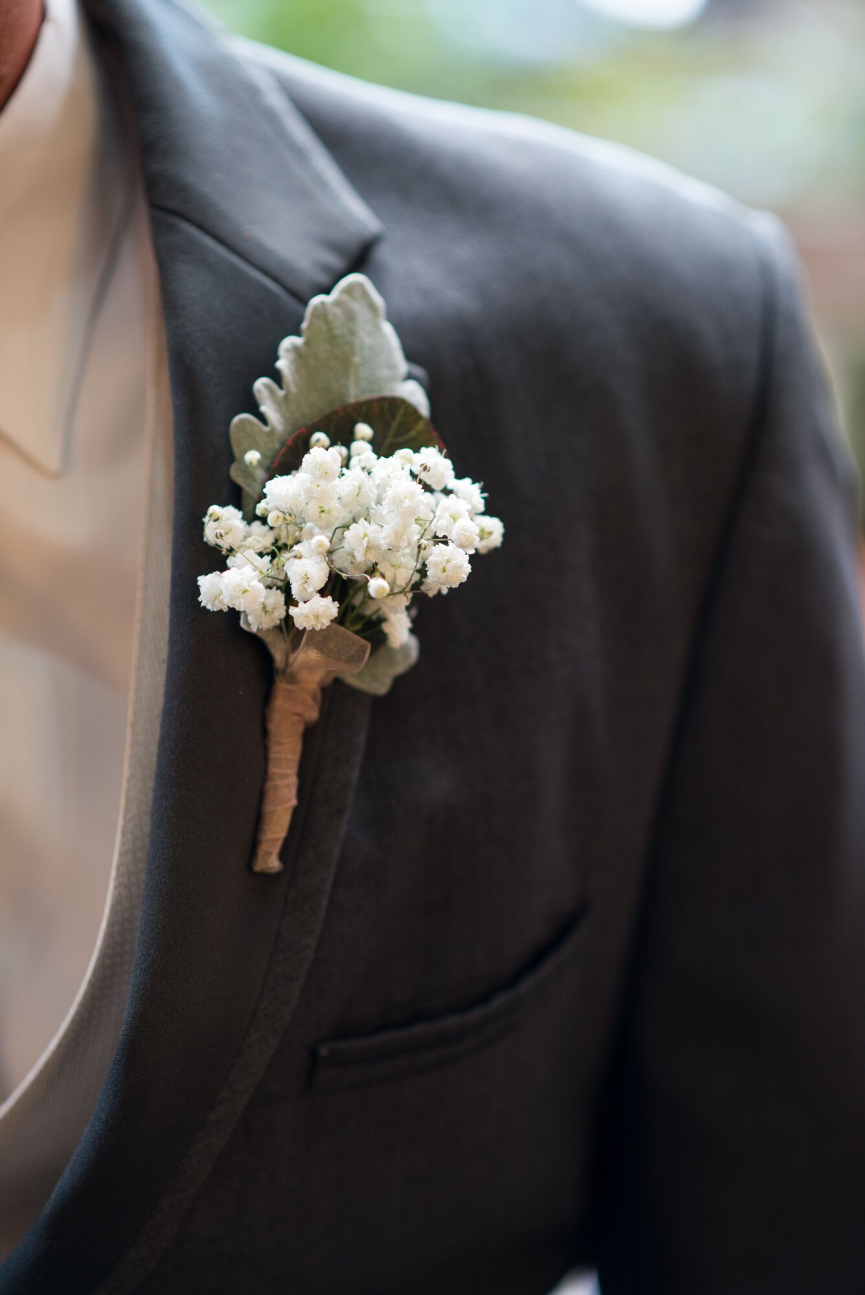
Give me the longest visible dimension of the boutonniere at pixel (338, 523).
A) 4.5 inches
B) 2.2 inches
A
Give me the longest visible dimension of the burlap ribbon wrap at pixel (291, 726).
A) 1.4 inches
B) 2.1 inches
B
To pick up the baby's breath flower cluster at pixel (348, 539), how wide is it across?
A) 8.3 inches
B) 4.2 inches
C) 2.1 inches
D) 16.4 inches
C
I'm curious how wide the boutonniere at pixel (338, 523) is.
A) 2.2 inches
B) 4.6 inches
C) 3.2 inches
A
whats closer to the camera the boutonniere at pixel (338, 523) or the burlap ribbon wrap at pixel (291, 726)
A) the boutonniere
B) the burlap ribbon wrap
A
